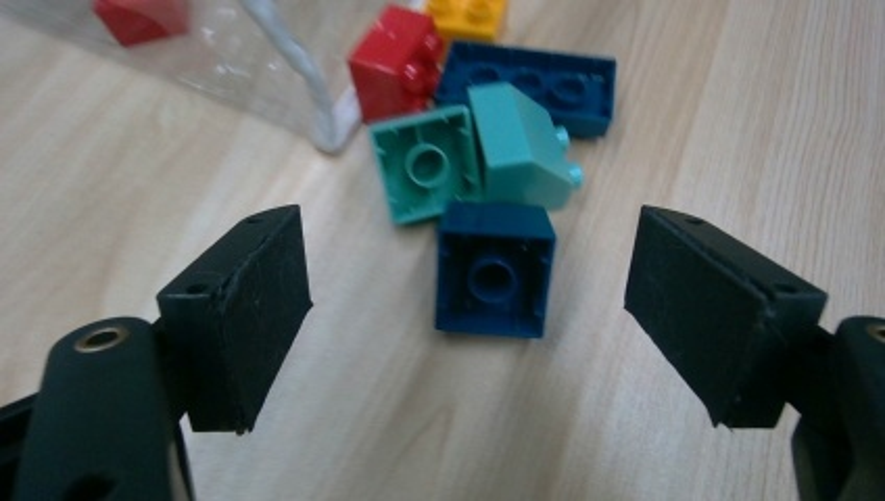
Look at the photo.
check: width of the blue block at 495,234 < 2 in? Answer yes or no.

Yes

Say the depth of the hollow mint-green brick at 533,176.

5.4 in

